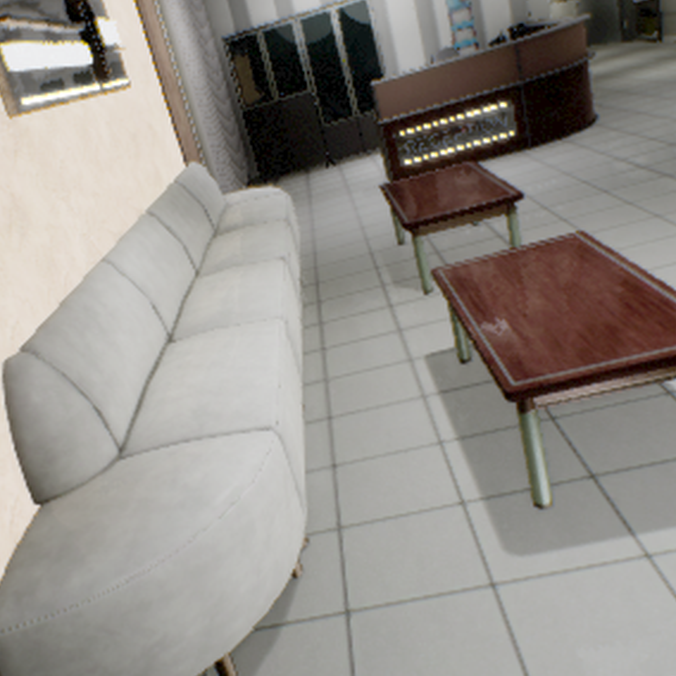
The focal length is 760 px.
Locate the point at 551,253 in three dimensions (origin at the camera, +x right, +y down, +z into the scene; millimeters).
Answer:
(1030, -411, 3960)

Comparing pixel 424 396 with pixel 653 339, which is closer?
pixel 653 339

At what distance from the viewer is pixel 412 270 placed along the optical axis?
6.07 metres

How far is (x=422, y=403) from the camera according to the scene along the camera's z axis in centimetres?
395

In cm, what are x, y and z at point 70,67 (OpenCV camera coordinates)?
(-152, -151, 416)

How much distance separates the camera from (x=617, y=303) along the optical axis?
3198 mm

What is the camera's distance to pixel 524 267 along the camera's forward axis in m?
3.86

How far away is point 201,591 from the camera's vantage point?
2.21 meters

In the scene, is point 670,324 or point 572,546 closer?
point 572,546

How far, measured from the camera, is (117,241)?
4.11m

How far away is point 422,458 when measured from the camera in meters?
3.46

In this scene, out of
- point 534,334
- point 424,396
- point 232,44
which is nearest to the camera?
point 534,334

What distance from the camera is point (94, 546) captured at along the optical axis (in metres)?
2.18

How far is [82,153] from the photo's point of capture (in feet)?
13.7

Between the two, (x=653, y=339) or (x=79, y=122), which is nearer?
(x=653, y=339)

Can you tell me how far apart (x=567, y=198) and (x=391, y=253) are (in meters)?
1.59

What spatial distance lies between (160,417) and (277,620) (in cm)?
89

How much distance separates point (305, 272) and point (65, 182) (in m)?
3.18

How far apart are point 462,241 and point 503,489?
11.9ft

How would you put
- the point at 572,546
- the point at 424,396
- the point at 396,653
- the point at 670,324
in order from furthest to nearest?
the point at 424,396, the point at 670,324, the point at 572,546, the point at 396,653

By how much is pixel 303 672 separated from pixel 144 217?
10.3 ft

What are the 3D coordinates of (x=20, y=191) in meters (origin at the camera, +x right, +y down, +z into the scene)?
(-1.38, -0.63, 3.17)

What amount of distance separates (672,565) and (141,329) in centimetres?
232
